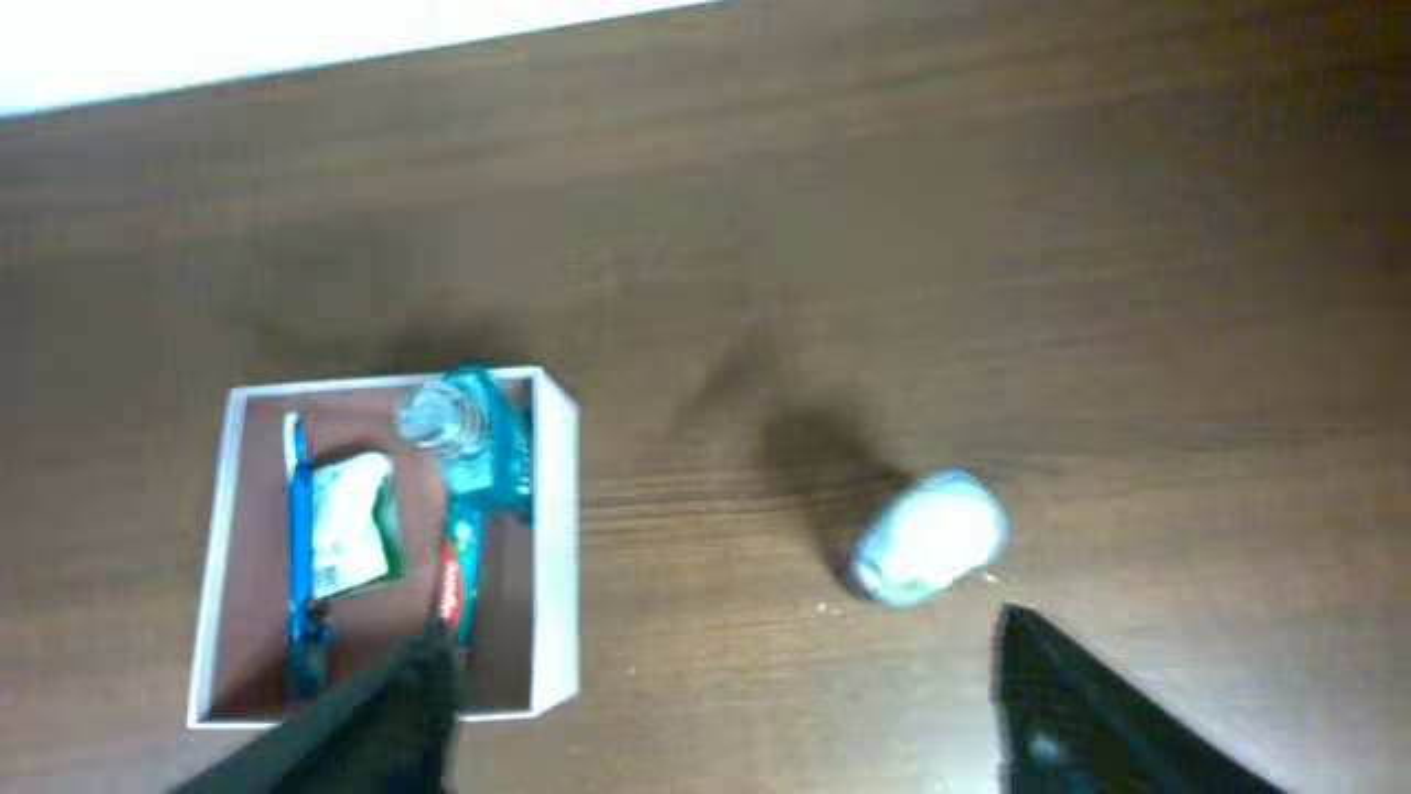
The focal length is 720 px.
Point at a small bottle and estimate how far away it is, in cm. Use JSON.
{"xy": [933, 537], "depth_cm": 30.6}
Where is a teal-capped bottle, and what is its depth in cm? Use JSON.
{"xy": [457, 417], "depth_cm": 32.3}
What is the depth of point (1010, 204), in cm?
52.5
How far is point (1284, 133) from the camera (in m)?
0.524
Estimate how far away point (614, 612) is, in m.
0.468
